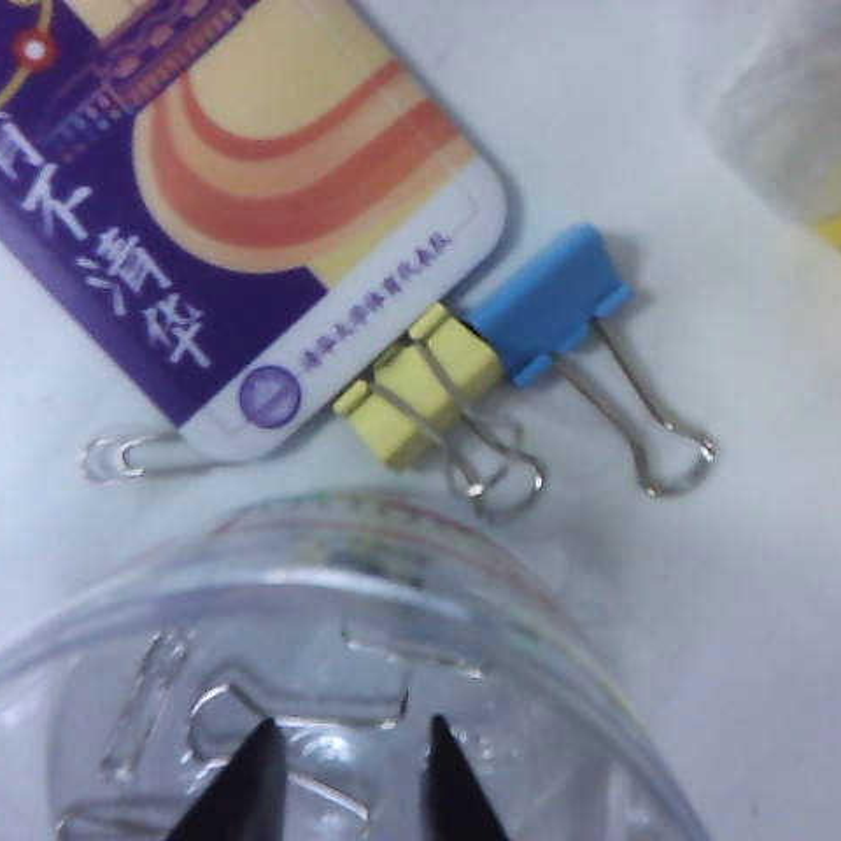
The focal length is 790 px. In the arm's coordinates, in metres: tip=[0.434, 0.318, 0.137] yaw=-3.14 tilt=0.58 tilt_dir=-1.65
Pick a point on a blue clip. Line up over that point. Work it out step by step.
Blue clip: at (540, 316)
Spot straight below the gripper: (374, 637)
Gap right in the picture ~ 0.027 m
Gap up in the picture ~ 0.056 m
Picture right, in the arm's axes = (cos(yaw), sin(yaw)) = (cos(-3.14), sin(-3.14)) = (-1.000, -0.002)
Picture up, in the arm's axes = (-sin(yaw), cos(yaw)) = (0.002, -1.000)
Move = gap right * picture right + gap up * picture up = 0.027 * (-1.000, -0.002) + 0.056 * (0.002, -1.000) = (-0.027, -0.056) m
Goal = tip + move = (0.434, 0.318) + (-0.027, -0.056) = (0.407, 0.262) m
Distance to move = sqrt((-0.027)**2 + (-0.056)**2) = 0.062 m
Lined up to begin with (within 0.02 m)? 0.062 >= 0.02, so no
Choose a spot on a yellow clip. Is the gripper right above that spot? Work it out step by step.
Yellow clip: at (388, 430)
Spot straight below the gripper: (374, 637)
Gap right in the picture ~ 0.002 m
Gap up in the picture ~ 0.036 m
Picture right, in the arm's axes = (cos(yaw), sin(yaw)) = (cos(-3.14), sin(-3.14)) = (-1.000, -0.002)
Picture up, in the arm's axes = (-sin(yaw), cos(yaw)) = (0.002, -1.000)
Move = gap right * picture right + gap up * picture up = 0.002 * (-1.000, -0.002) + 0.036 * (0.002, -1.000) = (-0.002, -0.036) m
Goal = tip + move = (0.434, 0.318) + (-0.002, -0.036) = (0.432, 0.282) m
Distance to move = sqrt((-0.002)**2 + (-0.036)**2) = 0.036 m
Lined up (within 0.02 m)? 0.036 >= 0.02, so no
